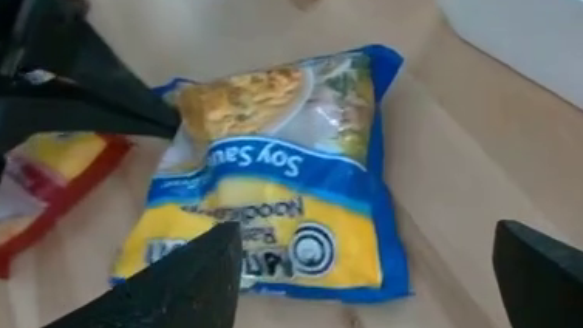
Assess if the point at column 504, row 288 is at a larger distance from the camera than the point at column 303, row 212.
No.

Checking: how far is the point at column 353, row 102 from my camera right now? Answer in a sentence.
The point at column 353, row 102 appears at a camera distance of 22 centimeters.

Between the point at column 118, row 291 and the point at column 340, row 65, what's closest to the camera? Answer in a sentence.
Comparing the point at column 118, row 291 and the point at column 340, row 65, the smaller distance from the camera belongs to the point at column 118, row 291.

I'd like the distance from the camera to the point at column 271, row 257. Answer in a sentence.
From the lens, the point at column 271, row 257 is about 21 centimeters away.

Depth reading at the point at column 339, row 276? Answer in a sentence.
From the viewpoint of this photo, the point at column 339, row 276 is 20 centimeters away.

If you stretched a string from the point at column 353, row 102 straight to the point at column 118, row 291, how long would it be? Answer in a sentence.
distance from the point at column 353, row 102 to the point at column 118, row 291 is roughly 16 centimeters

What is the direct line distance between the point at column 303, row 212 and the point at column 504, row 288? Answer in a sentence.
A straight line from the point at column 303, row 212 to the point at column 504, row 288 would be 12 centimeters long.

